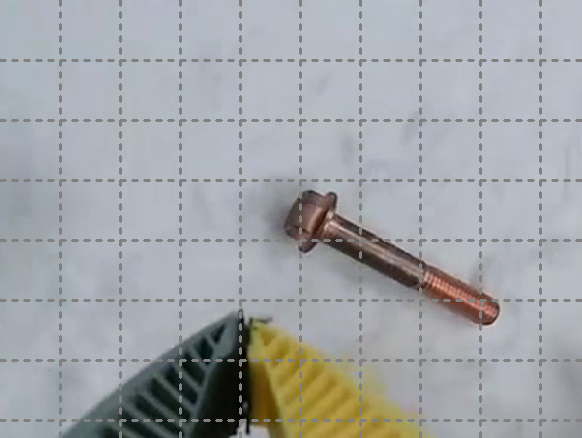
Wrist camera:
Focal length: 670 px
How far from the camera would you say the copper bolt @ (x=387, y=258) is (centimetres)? Looks like 20 centimetres.
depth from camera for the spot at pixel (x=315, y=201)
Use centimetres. The depth is 19 centimetres.
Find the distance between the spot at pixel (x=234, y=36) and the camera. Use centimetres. Looks like 20 centimetres.
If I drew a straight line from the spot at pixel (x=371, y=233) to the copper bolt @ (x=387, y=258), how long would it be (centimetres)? It comes to 1 centimetre.
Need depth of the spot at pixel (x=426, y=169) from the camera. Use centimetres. Depth: 21 centimetres.
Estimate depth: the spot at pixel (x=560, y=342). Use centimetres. It's 21 centimetres away.
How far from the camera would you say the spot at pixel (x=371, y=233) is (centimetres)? The spot at pixel (x=371, y=233) sits about 20 centimetres away.
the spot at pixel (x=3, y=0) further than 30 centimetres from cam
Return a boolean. False
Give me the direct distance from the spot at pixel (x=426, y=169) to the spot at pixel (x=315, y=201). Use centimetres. Around 4 centimetres, point to point.
